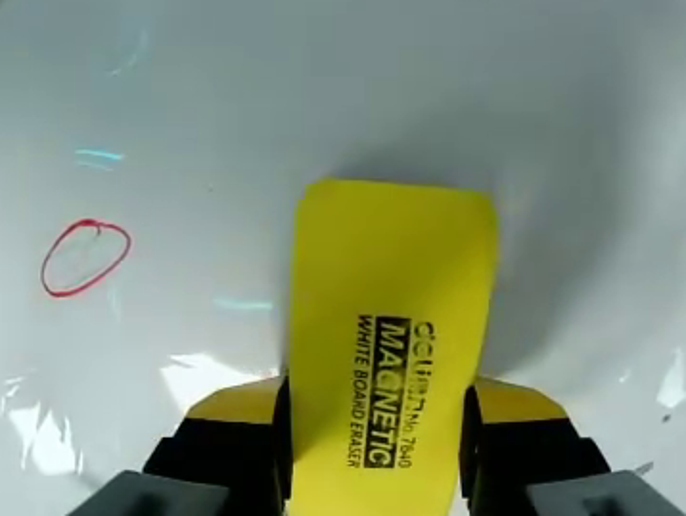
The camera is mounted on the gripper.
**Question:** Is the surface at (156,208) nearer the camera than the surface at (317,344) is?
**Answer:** nope

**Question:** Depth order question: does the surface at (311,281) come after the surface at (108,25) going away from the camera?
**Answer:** nope

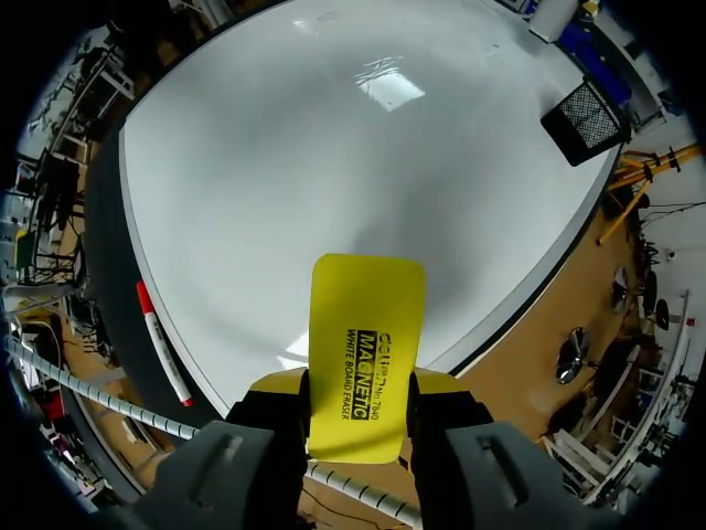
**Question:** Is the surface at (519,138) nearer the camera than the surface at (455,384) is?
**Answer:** nope

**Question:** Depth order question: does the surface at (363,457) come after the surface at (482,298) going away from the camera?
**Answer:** nope

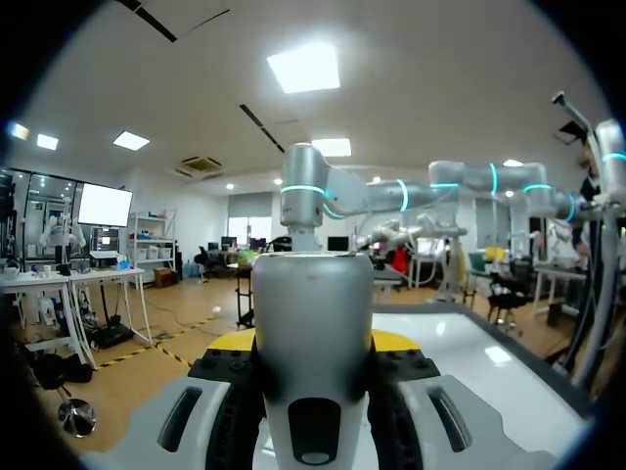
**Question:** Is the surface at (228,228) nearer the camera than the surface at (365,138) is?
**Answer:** nope

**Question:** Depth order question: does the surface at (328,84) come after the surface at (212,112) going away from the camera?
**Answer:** nope

